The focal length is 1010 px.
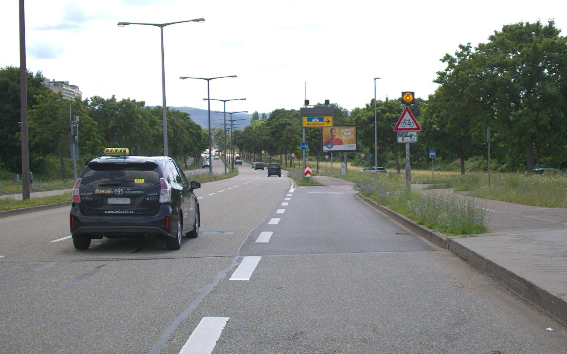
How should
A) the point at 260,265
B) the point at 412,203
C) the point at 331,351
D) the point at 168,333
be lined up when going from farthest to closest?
1. the point at 412,203
2. the point at 260,265
3. the point at 168,333
4. the point at 331,351

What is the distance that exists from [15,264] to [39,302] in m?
3.87

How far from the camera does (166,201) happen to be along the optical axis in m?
15.5

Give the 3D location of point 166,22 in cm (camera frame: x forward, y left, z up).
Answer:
(6488, 737, 965)

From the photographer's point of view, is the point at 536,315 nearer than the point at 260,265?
Yes

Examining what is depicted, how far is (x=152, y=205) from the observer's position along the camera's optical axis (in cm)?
1542

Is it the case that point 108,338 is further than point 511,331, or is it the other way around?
point 511,331

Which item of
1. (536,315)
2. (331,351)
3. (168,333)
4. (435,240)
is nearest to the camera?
(331,351)

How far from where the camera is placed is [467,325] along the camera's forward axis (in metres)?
9.38

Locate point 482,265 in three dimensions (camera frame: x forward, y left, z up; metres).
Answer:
(14.63, -2.90, -1.32)

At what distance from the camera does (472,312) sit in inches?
399

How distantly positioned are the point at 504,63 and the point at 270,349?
68.5 metres

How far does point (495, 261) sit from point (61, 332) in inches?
272

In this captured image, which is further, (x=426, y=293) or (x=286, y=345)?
(x=426, y=293)

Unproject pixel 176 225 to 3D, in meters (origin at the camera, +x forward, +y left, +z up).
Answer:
(15.38, 1.60, -0.79)

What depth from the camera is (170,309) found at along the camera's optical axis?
398 inches

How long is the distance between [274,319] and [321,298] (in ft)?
5.12

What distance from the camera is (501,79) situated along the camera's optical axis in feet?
243

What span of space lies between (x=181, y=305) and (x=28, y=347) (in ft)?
8.48

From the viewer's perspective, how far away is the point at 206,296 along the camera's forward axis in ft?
36.2

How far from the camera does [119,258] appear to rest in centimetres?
1506

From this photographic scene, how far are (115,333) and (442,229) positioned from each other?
1216cm

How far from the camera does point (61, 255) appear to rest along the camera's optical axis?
50.5ft
